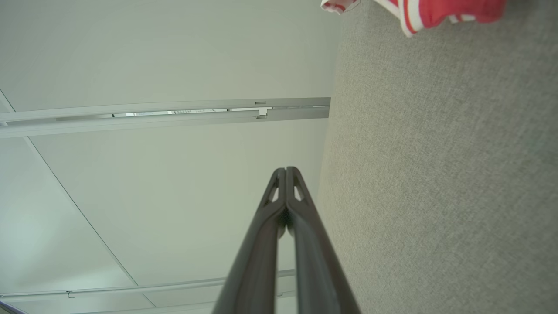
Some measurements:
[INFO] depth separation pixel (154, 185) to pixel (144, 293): 15 in
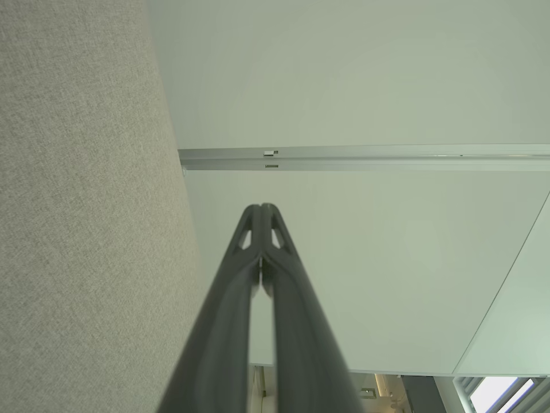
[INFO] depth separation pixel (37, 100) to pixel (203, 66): 15 in
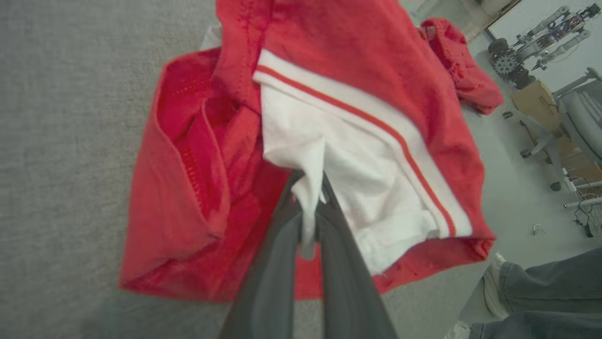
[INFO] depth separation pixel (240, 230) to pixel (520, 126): 76 in
